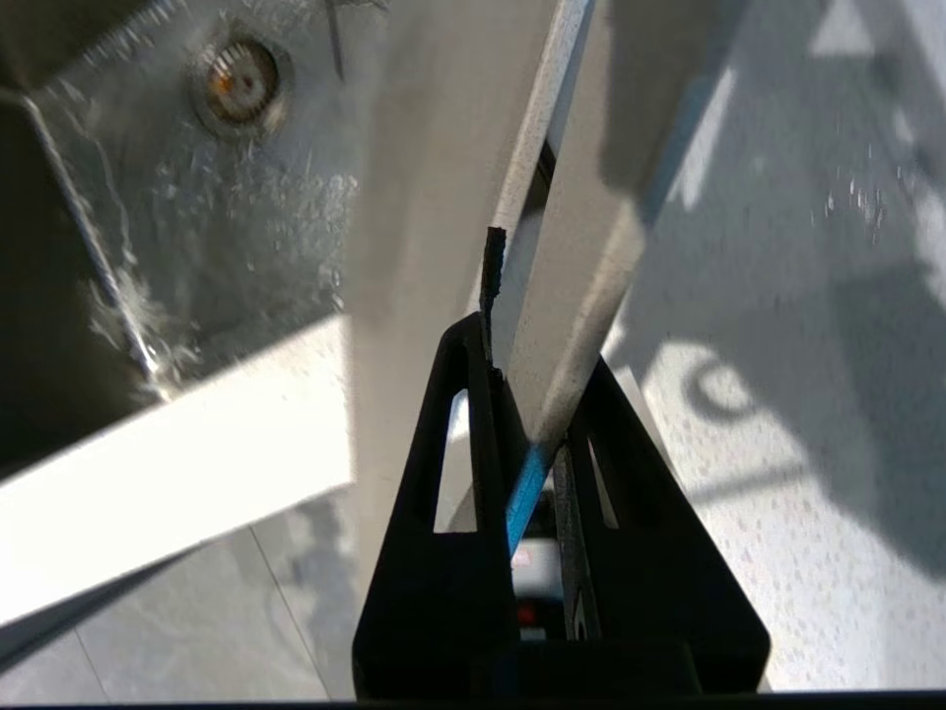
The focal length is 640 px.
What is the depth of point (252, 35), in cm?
67.8
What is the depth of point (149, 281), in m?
0.744
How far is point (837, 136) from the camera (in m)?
0.319
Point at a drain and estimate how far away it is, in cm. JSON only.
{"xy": [241, 75], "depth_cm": 68.7}
